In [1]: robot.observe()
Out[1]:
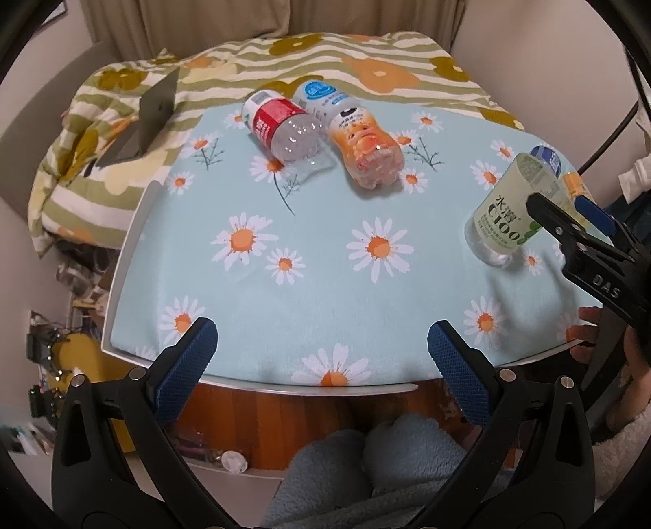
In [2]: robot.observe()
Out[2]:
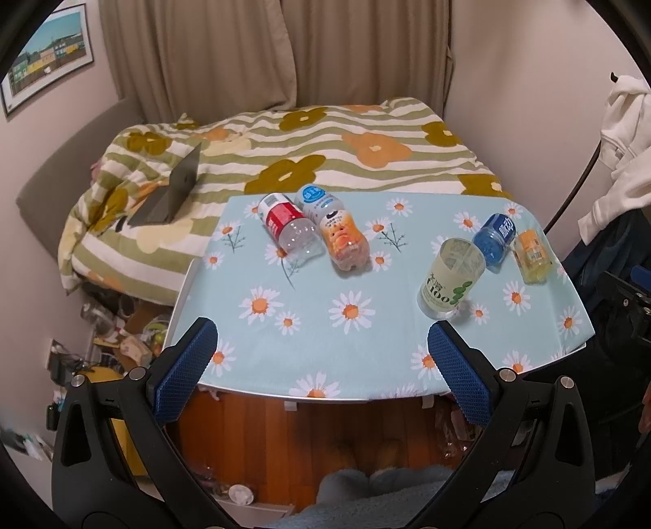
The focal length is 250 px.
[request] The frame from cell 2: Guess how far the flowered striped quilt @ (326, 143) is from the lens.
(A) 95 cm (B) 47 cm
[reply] (A) 95 cm
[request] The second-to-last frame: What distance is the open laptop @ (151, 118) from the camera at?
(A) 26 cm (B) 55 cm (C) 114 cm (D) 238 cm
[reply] (B) 55 cm
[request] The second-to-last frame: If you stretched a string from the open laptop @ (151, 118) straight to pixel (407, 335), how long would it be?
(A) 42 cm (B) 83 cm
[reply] (B) 83 cm
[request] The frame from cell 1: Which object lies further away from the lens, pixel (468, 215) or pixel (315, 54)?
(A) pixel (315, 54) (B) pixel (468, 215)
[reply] (A) pixel (315, 54)
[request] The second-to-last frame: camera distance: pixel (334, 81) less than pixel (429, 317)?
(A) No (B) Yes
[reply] (A) No
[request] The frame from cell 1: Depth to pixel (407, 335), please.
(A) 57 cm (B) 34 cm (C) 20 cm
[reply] (C) 20 cm
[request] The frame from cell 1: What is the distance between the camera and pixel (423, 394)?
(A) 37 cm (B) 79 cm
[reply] (B) 79 cm
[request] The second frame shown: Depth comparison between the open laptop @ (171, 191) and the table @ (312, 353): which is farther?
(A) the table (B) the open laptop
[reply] (B) the open laptop
